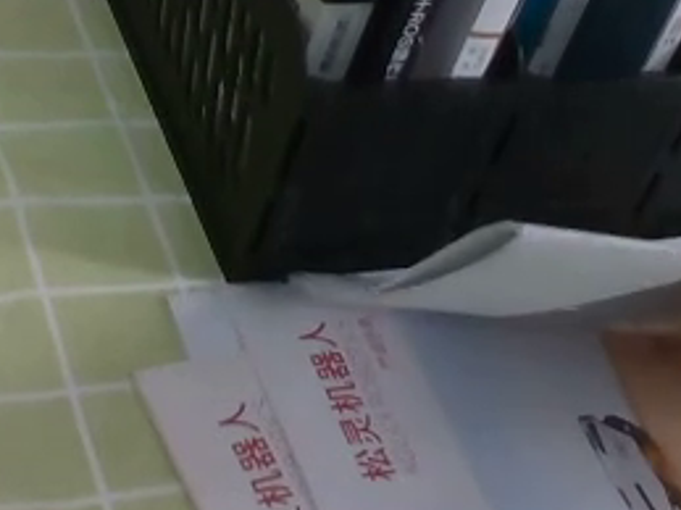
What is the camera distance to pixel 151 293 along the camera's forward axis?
20.67 inches

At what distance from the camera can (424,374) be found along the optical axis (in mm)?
534

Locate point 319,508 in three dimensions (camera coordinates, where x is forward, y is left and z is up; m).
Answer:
(0.484, 0.006, -0.076)

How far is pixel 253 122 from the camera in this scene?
0.518 metres

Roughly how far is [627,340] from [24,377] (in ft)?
0.712

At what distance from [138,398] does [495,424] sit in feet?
0.390

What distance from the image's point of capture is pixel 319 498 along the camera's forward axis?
0.487 m

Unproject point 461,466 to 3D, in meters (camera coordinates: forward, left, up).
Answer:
(0.513, -0.038, -0.067)

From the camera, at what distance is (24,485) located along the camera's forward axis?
0.462 metres

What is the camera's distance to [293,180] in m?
0.508

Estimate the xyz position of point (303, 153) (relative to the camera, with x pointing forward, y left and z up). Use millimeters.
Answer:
(500, 12, 32)

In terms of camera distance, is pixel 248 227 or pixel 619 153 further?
pixel 619 153

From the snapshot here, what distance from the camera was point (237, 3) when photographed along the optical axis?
1.717ft

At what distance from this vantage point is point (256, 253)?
530mm

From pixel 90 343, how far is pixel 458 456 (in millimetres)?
122

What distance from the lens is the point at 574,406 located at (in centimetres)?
54.6

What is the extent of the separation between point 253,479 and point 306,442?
0.075 feet

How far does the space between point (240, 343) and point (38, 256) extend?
0.071m

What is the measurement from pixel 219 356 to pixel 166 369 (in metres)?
0.019
